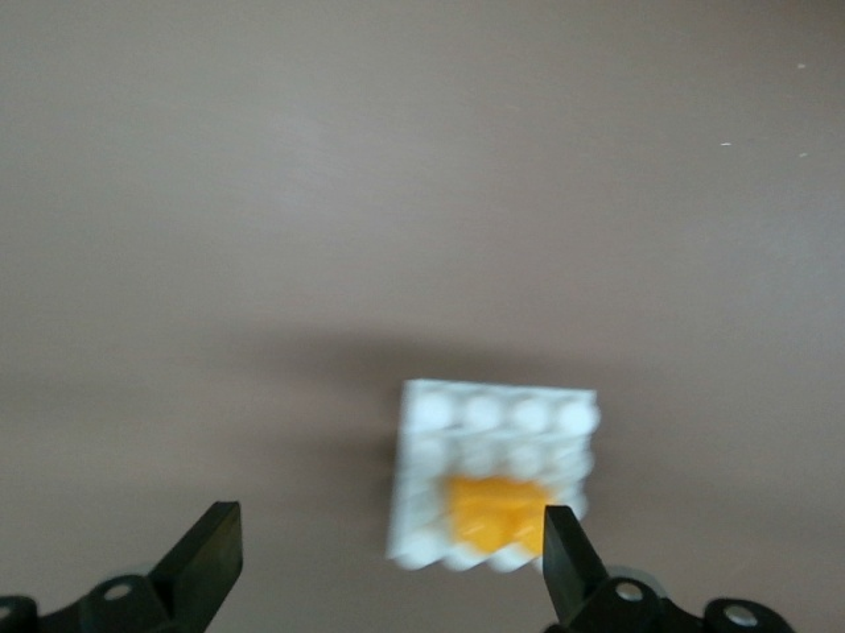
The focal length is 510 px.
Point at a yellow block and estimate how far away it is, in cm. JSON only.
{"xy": [495, 511], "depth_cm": 33.4}
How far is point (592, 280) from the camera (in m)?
0.353
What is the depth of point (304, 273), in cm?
33.3
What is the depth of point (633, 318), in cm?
36.0
